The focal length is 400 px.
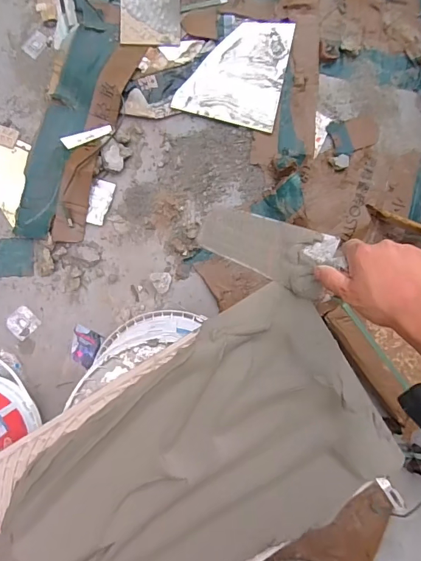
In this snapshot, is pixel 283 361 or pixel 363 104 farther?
pixel 363 104

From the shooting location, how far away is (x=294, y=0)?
0.929 meters

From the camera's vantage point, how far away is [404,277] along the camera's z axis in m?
0.393

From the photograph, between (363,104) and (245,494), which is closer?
(245,494)

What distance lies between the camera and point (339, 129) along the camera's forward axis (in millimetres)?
940

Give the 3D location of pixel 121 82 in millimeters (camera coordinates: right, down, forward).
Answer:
(-198, -442, 897)

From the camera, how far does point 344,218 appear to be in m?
0.946

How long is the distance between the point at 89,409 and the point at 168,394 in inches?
4.11

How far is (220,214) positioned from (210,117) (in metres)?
0.449

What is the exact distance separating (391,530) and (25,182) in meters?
1.174

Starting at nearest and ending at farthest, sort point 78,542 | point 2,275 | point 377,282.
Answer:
point 377,282 < point 78,542 < point 2,275

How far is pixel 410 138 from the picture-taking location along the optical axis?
95.1 centimetres

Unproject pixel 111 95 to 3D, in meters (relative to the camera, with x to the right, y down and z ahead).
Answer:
(-0.222, -0.413, 0.898)

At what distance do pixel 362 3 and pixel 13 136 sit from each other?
2.886 feet

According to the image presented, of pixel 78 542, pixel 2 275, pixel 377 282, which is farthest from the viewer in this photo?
pixel 2 275

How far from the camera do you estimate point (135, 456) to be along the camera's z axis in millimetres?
502

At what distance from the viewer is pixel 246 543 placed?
0.519 m

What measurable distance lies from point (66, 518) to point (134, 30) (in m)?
0.953

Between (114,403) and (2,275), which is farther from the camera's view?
(2,275)

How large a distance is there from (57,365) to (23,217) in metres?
0.343

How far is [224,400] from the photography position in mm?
515

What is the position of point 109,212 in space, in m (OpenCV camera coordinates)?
(-0.231, -0.155, 0.916)

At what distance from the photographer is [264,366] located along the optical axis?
0.525m
